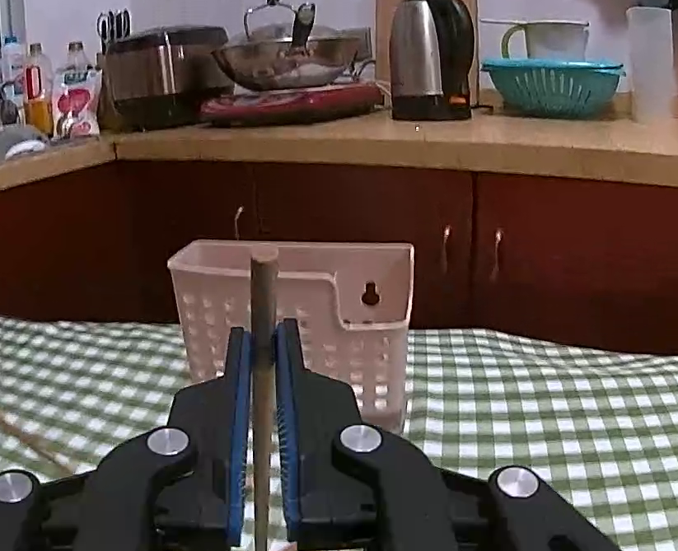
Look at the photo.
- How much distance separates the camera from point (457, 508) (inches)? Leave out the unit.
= 2.9
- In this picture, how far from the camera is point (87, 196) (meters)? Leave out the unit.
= 0.917
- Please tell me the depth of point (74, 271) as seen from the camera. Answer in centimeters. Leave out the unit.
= 91.3
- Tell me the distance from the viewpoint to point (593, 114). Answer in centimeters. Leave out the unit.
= 84.1
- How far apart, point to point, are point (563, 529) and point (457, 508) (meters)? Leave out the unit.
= 0.018
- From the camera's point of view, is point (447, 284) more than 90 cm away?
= no
